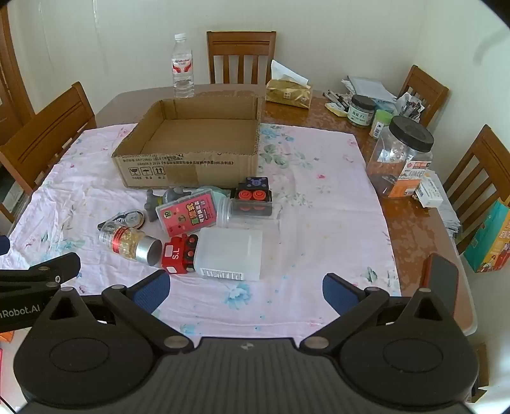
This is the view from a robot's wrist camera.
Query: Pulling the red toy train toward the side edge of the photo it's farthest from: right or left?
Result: right
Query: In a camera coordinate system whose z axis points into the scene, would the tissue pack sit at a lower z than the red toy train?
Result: no
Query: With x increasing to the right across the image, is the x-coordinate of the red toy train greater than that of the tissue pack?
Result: no
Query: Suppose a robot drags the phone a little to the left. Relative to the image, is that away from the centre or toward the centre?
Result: toward the centre
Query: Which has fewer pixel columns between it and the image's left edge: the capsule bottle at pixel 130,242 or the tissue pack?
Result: the capsule bottle
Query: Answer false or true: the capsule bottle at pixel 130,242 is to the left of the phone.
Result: true
